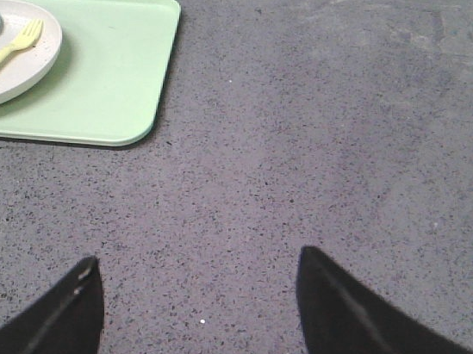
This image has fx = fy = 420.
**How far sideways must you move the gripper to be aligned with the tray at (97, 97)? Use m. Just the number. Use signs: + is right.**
-0.106

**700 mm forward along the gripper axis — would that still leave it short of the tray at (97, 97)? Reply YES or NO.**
NO

